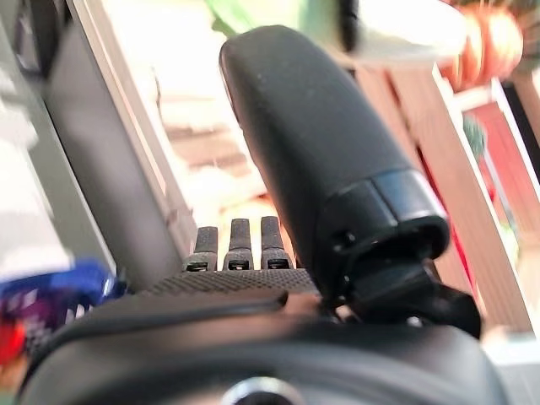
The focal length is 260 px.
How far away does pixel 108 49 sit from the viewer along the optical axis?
34.2cm

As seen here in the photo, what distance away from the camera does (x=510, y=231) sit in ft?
2.121

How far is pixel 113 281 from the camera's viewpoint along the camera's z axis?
345 mm

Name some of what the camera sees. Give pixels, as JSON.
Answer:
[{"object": "basket", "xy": [51, 286]}]

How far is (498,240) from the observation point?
0.391 meters

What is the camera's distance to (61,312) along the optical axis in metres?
0.338

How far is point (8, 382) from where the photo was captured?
0.343 metres
